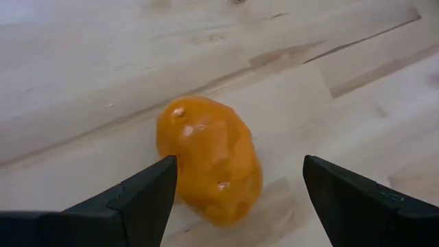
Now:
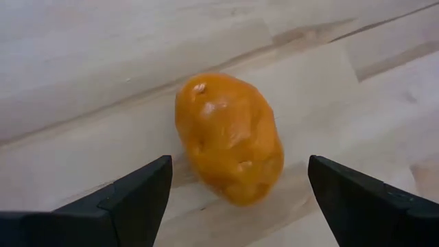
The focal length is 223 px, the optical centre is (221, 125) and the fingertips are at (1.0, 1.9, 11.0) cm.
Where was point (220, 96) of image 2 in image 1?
[198, 119]
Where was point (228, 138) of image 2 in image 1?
[206, 159]
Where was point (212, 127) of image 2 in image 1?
[191, 149]
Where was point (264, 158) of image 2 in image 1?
[242, 178]
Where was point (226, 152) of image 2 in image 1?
[205, 173]
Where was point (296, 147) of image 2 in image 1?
[275, 164]
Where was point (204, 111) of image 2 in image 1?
[184, 134]
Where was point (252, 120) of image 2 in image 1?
[229, 141]
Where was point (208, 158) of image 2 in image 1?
[188, 179]
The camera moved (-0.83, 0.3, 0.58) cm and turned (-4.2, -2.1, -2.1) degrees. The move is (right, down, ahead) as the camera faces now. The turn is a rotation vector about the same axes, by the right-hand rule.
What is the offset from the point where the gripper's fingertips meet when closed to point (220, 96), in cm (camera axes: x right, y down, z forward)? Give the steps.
Match in image 1: (198, 119)
Lens distortion: small
With the camera's turn undone = (198, 119) rotated by (4.2, 2.1, 2.1) degrees = (207, 102)
Shift in x = 207 - 220 = -13 px
Pixels from centre = 207 - 221 = -14 px
Depth = (focal length * move right - pixels from centre * move ahead) / shift = (223 * (-0.83) - (-14) * 0.58) / (-13) = (-185.09 - (-8.12)) / (-13) = -176.97 / (-13) = 13.6 cm
Right of the camera = (x - centre x) * depth / focal length = (220 - 221) * 13.6 / 223 = -0.1 cm
Down from the camera = (y - centre y) * depth / focal length = (96 - 125) * 13.6 / 223 = -1.8 cm
Offset = (right, down, depth) - fingertips = (-0.1, -1.8, 13.6) - (1.0, 1.9, 11.0) = (-1.1, -3.7, 2.6) cm
Between the fingers? no
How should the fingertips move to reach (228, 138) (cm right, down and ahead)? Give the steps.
Match in image 1: (206, 159)
Lens distortion: small
With the camera's turn undone = (206, 159) rotated by (4.2, 2.1, 2.1) degrees = (213, 142)
Shift in x = 213 - 228 = -15 px
Pixels from centre = 213 - 221 = -8 px
Depth = (focal length * move right - pixels from centre * move ahead) / shift = (223 * (-0.83) - (-8) * 0.58) / (-15) = (-185.09 - (-4.64)) / (-15) = -180.45 / (-15) = 12.0 cm
Right of the camera = (x - centre x) * depth / focal length = (228 - 221) * 12.0 / 223 = 0.4 cm
Down from the camera = (y - centre y) * depth / focal length = (138 - 125) * 12.0 / 223 = 0.7 cm
Offset = (right, down, depth) - fingertips = (0.4, 0.7, 12.0) - (1.0, 1.9, 11.0) = (-0.6, -1.2, 1.0) cm
Between the fingers? maybe
